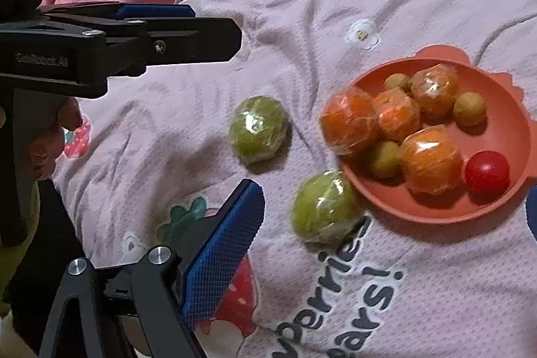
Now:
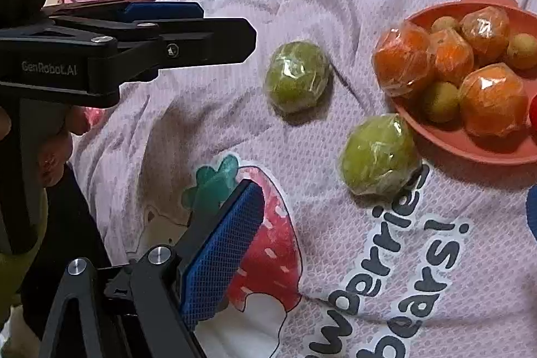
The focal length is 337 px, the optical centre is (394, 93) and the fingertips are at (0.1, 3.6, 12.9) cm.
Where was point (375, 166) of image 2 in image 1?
[317, 219]
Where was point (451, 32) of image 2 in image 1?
[398, 92]
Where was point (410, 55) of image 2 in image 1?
[351, 120]
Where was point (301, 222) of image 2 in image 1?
[258, 262]
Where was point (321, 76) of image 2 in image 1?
[278, 131]
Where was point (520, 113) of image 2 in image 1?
[453, 175]
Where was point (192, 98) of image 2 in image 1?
[167, 142]
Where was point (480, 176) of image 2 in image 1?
[414, 230]
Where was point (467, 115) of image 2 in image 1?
[405, 174]
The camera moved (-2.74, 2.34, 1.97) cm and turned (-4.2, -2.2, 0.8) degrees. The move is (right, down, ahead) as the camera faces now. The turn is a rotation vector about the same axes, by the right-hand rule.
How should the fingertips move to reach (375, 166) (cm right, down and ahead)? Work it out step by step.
Match in image 1: (317, 219)
Lens distortion: too large to triangulate
Estimated depth ≈ 17.4 cm
Right of the camera = (x − centre x) × depth / focal length = (375 − 394) × 17.4 / 337 = -1.0 cm
Down from the camera = (y − centre y) × depth / focal length = (166 − 93) × 17.4 / 337 = 3.8 cm
From the fingertips = (right, down, depth) − fingertips = (-1.0, 3.8, 17.4) − (0.1, 3.6, 12.9) = (-1.1, 0.2, 4.5) cm
Would closing now pinch that exact spot? no
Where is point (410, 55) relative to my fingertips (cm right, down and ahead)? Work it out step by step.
Match in image 1: (351, 120)
Lens distortion: small
With the camera's turn undone = (351, 120) rotated by (4.2, 2.2, -0.8) degrees = (364, 96)
Shift in x = 364 − 410 = -46 px
Pixels from centre = 364 − 394 = -30 px
Depth = (focal length × move right − pixels from centre × move ahead) / shift = (337 × (-2.74) − (-30) × 1.97) / (-46) = (-923.38 − (-59.1)) / (-46) = -864.28 / (-46) = 18.8 cm
Right of the camera = (x − centre x) × depth / focal length = (410 − 394) × 18.8 / 337 = 0.9 cm
Down from the camera = (y − centre y) × depth / focal length = (55 − 93) × 18.8 / 337 = -2.1 cm
From the fingertips = (right, down, depth) − fingertips = (0.9, -2.1, 18.8) − (0.1, 3.6, 12.9) = (0.8, -5.7, 5.9) cm
Would closing now pinch that exact spot? no
